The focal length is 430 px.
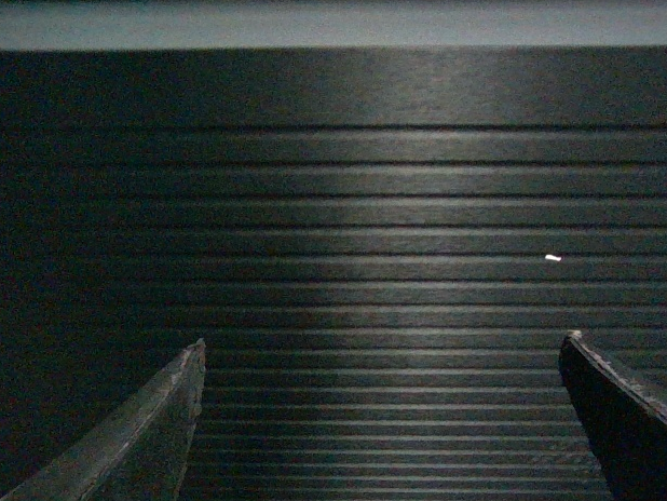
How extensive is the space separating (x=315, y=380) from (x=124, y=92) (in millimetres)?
254

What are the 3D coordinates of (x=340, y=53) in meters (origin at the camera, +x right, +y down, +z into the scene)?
(0.004, -0.112, 0.247)

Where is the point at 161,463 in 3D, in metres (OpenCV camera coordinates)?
(-0.032, 0.040, 0.080)

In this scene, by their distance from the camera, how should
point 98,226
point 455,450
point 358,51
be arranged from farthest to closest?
point 455,450 > point 98,226 > point 358,51

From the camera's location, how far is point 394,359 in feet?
1.150

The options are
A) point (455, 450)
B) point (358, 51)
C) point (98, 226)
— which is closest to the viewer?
point (358, 51)

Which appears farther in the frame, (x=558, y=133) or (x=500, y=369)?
(x=500, y=369)

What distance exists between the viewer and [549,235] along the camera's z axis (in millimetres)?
295

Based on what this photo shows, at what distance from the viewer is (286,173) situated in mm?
278

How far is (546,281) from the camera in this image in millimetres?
311

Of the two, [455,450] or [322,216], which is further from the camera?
[455,450]

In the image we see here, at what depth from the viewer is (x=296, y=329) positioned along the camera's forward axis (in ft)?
1.113

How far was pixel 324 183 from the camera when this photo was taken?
28.0 centimetres

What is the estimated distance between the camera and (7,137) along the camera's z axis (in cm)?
27.3

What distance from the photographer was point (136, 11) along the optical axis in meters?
0.248

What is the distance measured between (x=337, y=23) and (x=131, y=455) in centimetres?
24.0

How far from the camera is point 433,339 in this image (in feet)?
1.121

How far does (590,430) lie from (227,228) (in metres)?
0.255

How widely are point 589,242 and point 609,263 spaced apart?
2.5cm

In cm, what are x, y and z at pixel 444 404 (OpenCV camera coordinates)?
(9.7, 13.5, 37.6)

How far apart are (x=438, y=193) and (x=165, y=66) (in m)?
0.182

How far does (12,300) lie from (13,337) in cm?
3.4

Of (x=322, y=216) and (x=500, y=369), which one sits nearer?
(x=322, y=216)
